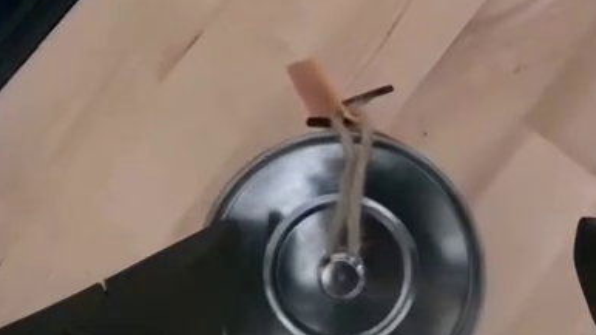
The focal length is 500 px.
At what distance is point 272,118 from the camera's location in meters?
0.227

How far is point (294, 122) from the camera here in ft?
0.741

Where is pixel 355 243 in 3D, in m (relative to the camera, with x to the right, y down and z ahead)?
(0.025, 0.031, 0.209)

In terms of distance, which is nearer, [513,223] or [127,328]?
[127,328]

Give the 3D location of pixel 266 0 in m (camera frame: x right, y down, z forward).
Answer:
(-0.014, -0.077, 0.232)

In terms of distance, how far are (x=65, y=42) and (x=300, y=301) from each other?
0.523ft

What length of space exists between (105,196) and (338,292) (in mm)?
112

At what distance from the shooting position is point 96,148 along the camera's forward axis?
0.238 meters

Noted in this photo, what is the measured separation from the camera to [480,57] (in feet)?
0.708

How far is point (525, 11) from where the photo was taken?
8.43 inches

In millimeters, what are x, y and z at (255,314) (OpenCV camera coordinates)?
(-17, 61, 213)

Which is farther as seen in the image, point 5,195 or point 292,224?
point 5,195

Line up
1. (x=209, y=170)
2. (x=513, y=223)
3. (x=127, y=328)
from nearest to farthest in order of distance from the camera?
(x=127, y=328), (x=513, y=223), (x=209, y=170)

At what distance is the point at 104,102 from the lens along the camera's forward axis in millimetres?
239

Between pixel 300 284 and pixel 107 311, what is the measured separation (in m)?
0.148

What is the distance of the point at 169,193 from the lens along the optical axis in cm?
23.1

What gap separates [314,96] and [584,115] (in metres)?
0.120

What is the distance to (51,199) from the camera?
23.9cm

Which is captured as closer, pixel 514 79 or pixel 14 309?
pixel 514 79

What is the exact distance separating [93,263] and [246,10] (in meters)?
0.131

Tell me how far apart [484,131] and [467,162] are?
16mm

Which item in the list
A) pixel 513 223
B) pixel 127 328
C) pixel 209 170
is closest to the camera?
pixel 127 328

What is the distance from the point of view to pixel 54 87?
24.3cm
